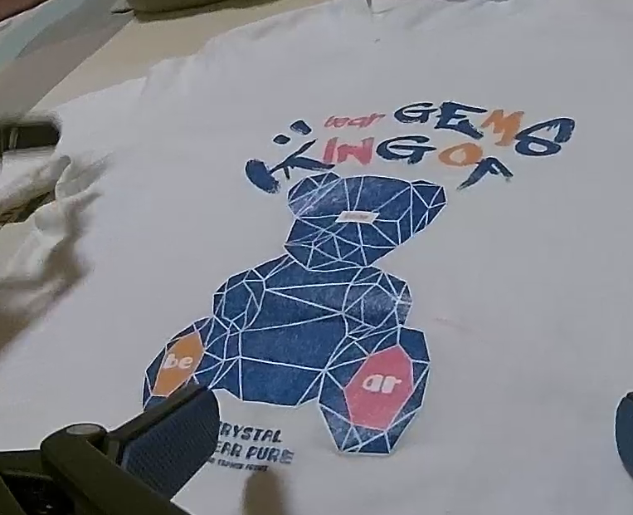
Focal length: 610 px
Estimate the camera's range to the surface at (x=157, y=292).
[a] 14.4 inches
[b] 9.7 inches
[b] 9.7 inches
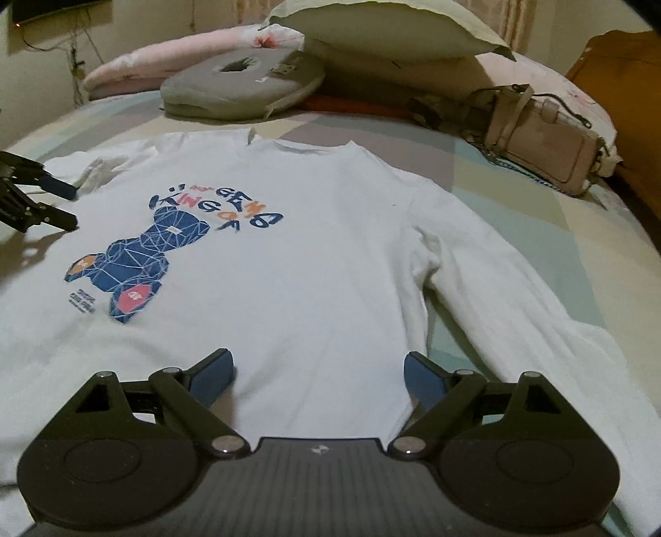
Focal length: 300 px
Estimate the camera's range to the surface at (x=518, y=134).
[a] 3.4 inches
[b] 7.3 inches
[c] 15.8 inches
[c] 15.8 inches
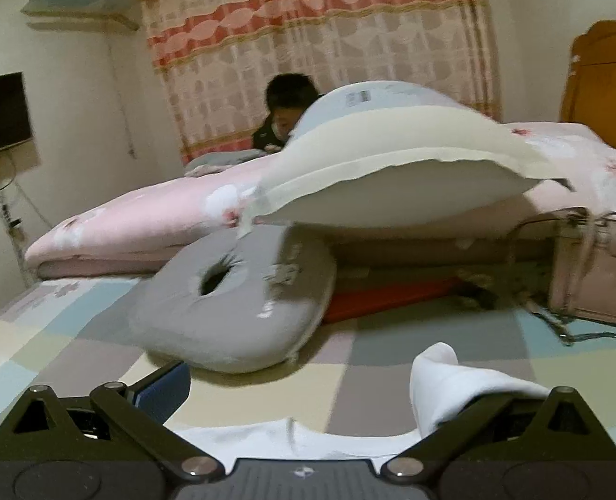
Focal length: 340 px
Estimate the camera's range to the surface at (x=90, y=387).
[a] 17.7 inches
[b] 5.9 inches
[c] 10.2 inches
[a] 17.7 inches
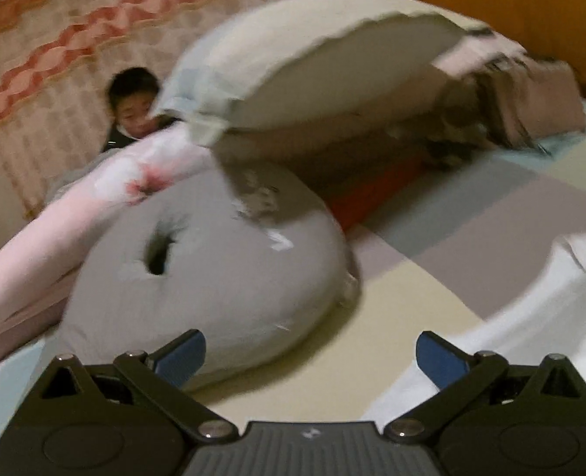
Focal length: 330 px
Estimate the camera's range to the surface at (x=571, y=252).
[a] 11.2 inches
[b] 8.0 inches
[b] 8.0 inches
